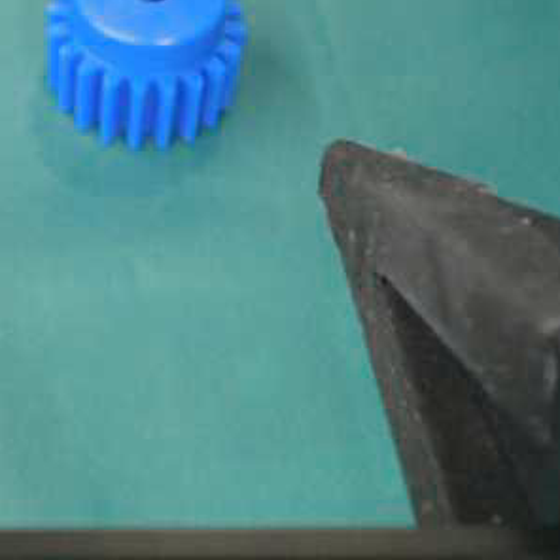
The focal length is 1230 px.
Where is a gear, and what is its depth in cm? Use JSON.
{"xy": [146, 21], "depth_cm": 37.4}
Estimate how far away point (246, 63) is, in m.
0.42
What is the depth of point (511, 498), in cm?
11.4
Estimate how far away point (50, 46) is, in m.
0.39
